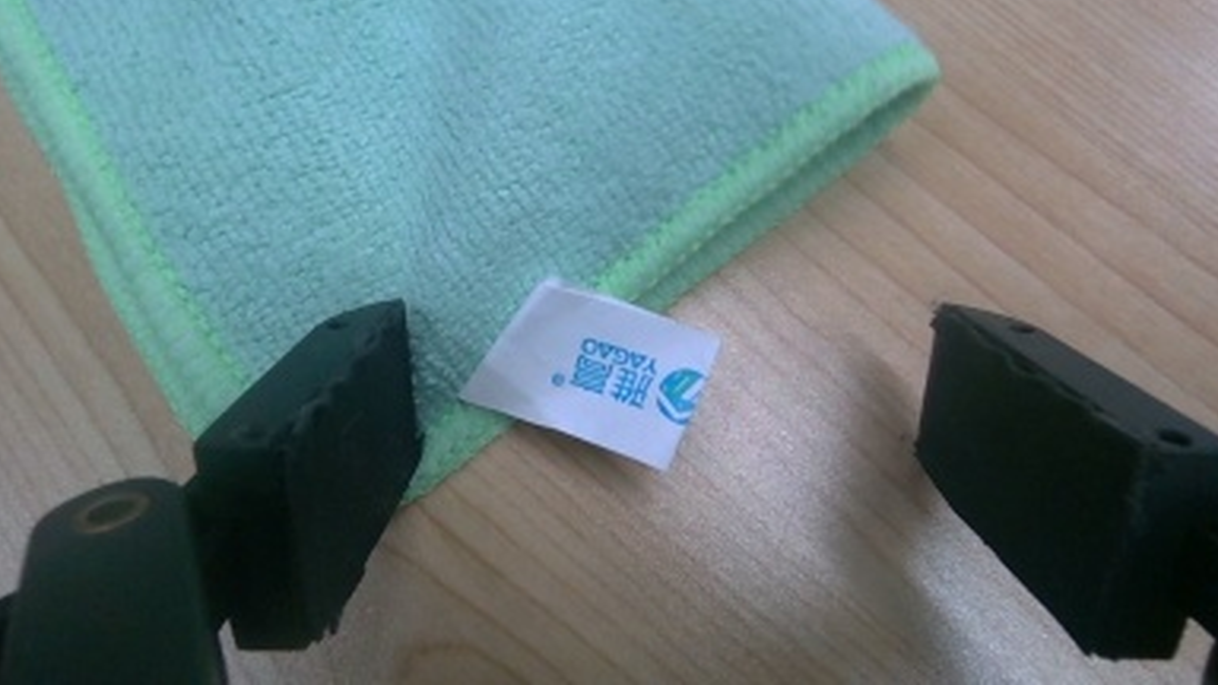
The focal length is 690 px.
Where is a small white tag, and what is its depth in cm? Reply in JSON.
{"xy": [591, 369], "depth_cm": 8.9}
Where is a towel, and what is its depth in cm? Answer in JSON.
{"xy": [360, 112], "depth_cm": 10.2}
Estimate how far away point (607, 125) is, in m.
0.110
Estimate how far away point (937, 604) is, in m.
0.098
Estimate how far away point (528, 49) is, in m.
0.102
